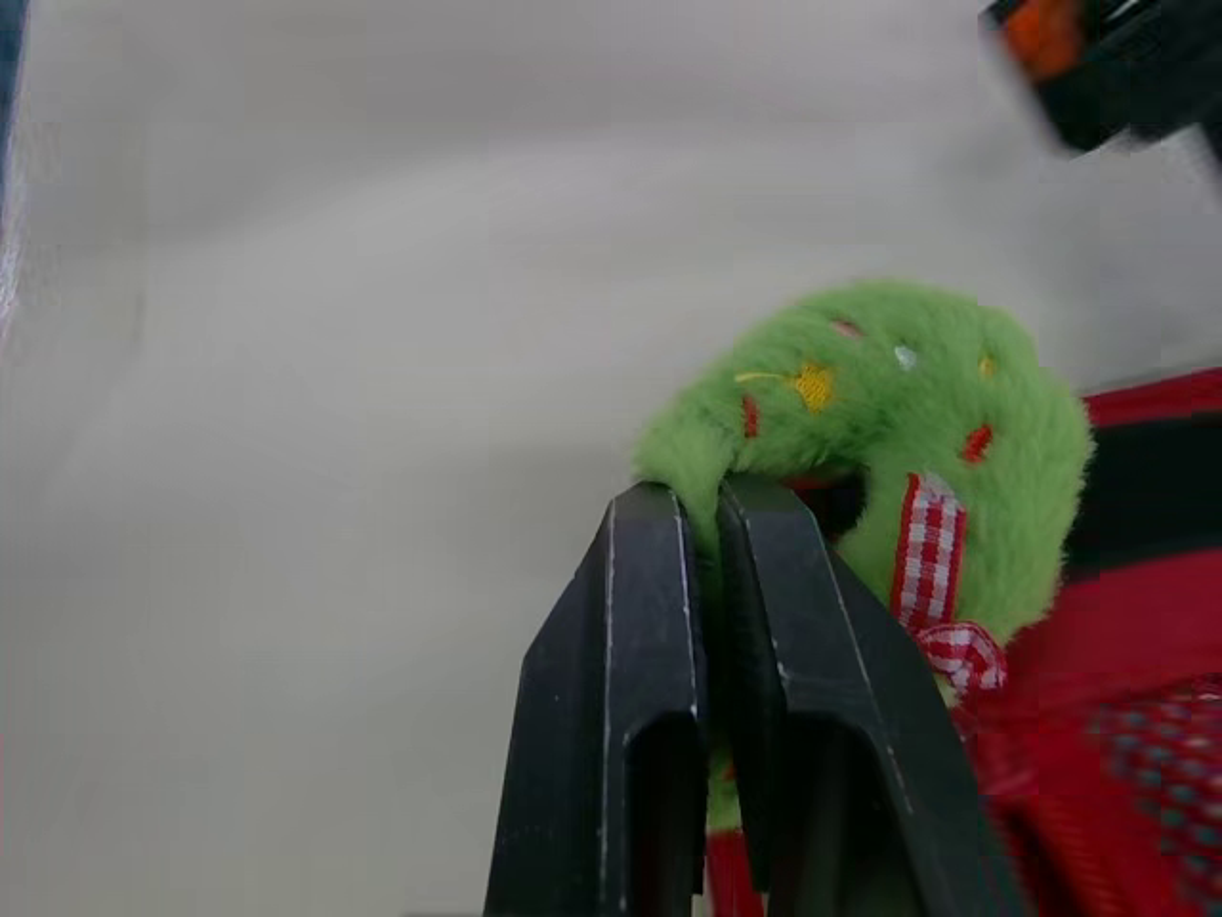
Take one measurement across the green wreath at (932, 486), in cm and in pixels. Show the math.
Real size ~ 5.1 cm
Edge pixels: (702, 374), (1064, 551)
Size in pixels = sqrt((1064 - 702)**2 + (551 - 374)**2) = 403 px
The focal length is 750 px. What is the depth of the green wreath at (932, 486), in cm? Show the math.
Depth = focal length * real size / size in pixels = 750 * 5.1 / 403 = 9.5 cm
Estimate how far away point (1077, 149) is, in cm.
13.0
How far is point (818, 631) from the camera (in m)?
0.063
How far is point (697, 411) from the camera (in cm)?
9.8
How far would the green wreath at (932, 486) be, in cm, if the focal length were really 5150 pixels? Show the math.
Depth = focal length * real size / size in pixels = 5150 * 5.1 / 403 = 65.2 cm
